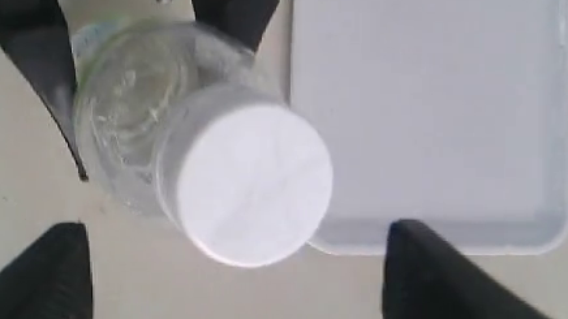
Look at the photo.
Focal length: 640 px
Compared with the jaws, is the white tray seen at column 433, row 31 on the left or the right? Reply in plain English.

Relative to the gripper, the white tray is on the right.

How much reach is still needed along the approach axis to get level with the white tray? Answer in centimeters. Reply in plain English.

The axial distance from the jaws to the white tray is 30.4 centimetres.

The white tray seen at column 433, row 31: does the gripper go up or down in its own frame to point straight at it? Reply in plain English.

In the end effector's frame, pointing straight at the white tray seen at column 433, row 31 requires the gripper to move down.

